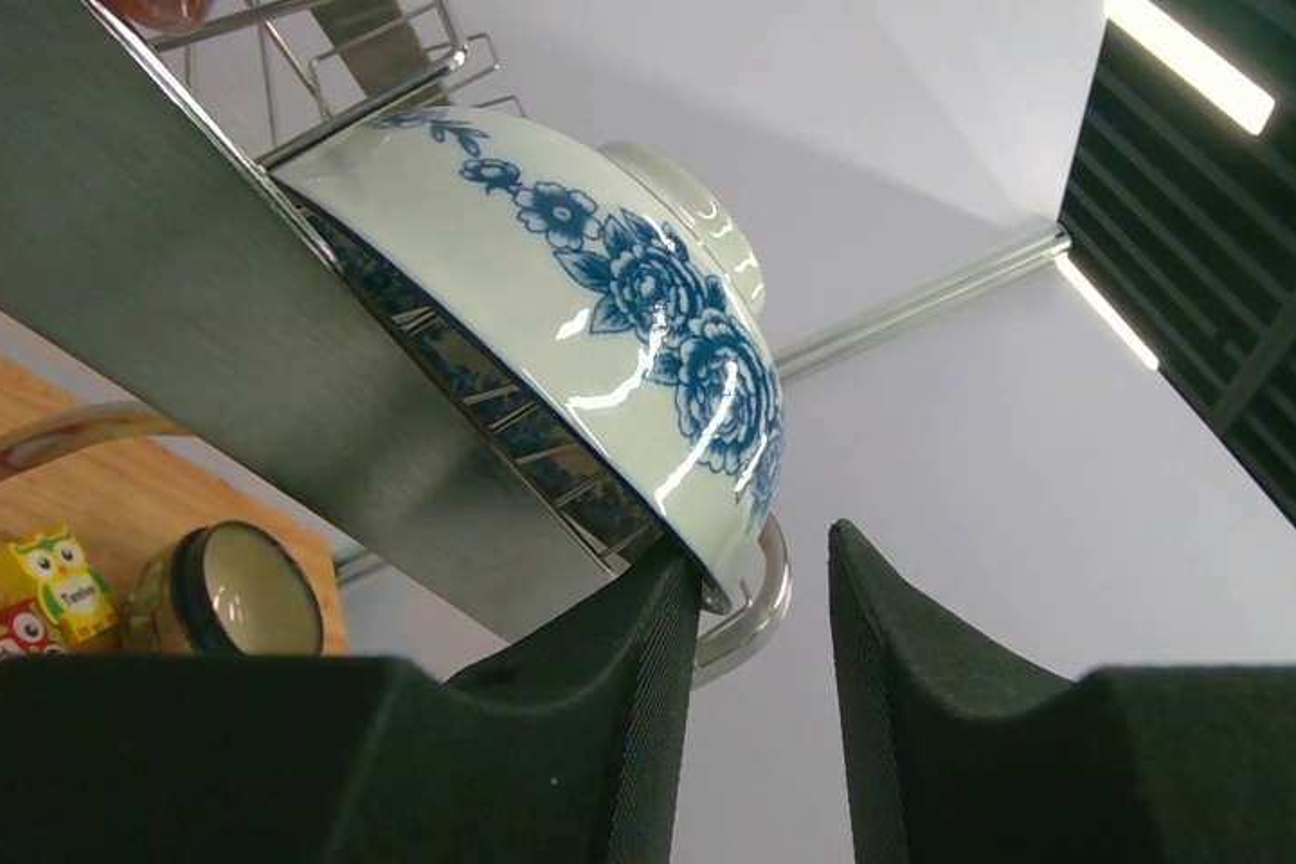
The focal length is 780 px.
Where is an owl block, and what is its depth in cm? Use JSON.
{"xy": [38, 567], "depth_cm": 46.0}
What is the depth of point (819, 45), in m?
0.62
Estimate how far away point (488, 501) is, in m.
0.14
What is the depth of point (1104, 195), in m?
2.53
